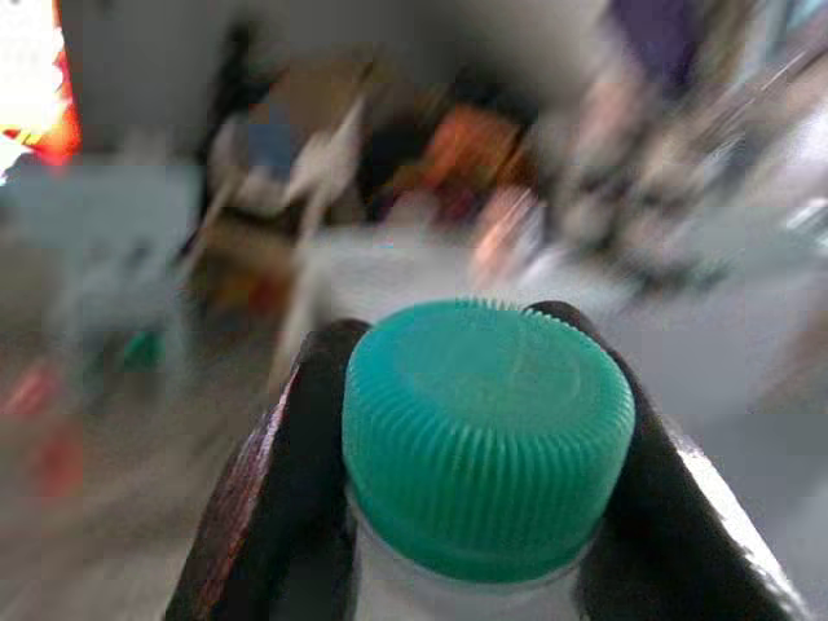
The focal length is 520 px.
Operator: Depth reading at the green cap (cm)?
Robot: 5.7 centimeters
Operator: Would the green cap go between two walls 1.4 centimeters apart? Write 1 for yes and 0 for no.
Robot: 0
